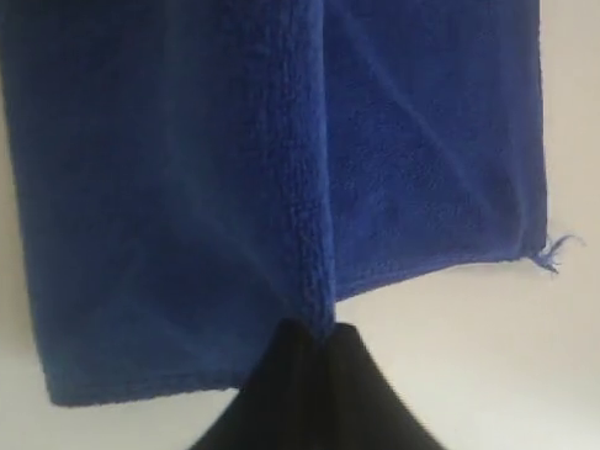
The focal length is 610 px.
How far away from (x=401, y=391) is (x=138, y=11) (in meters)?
0.182

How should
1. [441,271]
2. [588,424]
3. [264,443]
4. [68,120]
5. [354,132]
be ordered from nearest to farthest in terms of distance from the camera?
[264,443] < [68,120] < [354,132] < [441,271] < [588,424]

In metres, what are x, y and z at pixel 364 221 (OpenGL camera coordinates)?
(0.024, 0.001, -0.229)

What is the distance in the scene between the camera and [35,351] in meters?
0.190

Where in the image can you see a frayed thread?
(548, 260)

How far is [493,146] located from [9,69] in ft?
0.609

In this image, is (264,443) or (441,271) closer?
(264,443)

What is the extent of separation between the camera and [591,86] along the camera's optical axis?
0.311 meters

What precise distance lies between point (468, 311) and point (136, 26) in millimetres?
189

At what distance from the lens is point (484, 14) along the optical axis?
255 mm

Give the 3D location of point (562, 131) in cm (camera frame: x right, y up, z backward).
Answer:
(13.1, 4.7, -30.1)

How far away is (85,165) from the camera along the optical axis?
0.583 feet

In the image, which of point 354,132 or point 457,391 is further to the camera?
point 457,391

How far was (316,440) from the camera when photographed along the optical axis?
10.6cm

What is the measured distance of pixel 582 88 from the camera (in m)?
0.307

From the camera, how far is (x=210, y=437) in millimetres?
78

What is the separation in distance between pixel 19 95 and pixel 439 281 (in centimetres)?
18.1

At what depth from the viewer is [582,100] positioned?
12.12 inches
